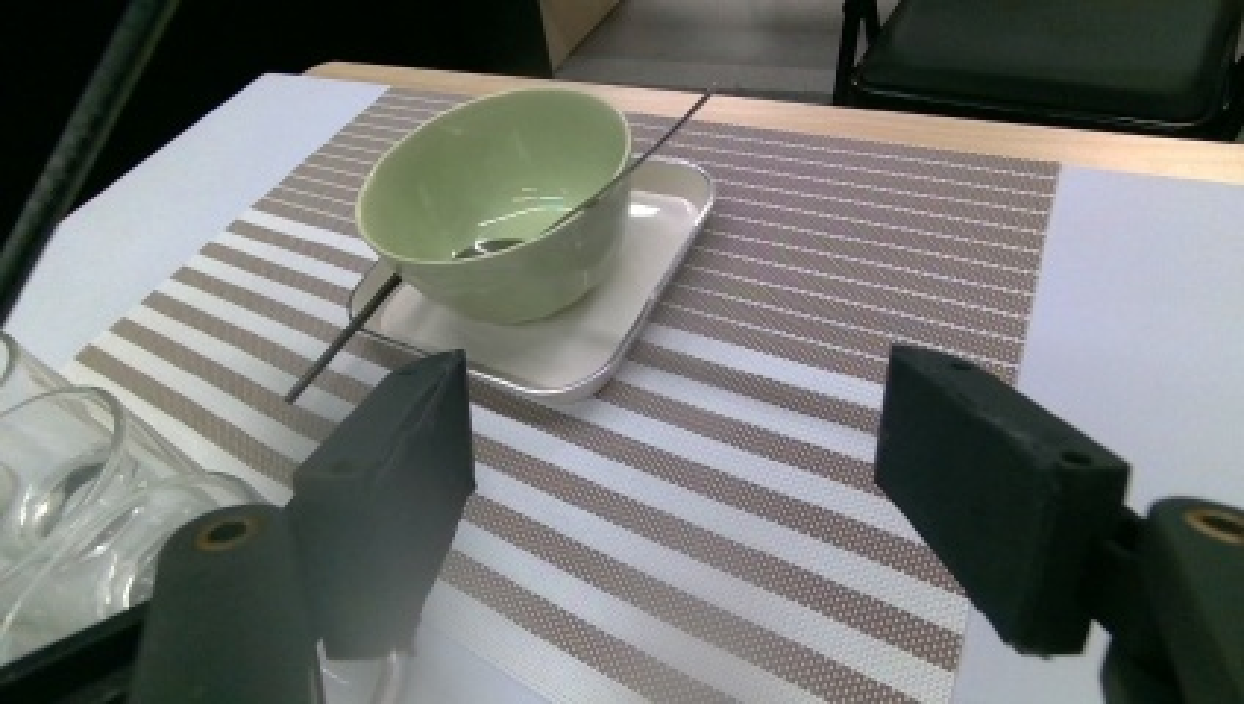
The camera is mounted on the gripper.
Someone wants to drag the placemat at pixel (688, 564) to the green bowl at pixel (494, 168). Do they drag it right or left in the picture? Answer: left
For the placemat at pixel (688, 564) to reach the green bowl at pixel (494, 168), which depth direction relative to the camera is needed: farther or closer? Answer: farther
I need to know whether the green bowl at pixel (494, 168) is narrow enough for fingers that open to 30 centimetres. Is it? Answer: Yes.
Judging by the image, which way, down or up, should the placemat at pixel (688, 564) go to reach the small white tray at pixel (550, 359)? Answer: up
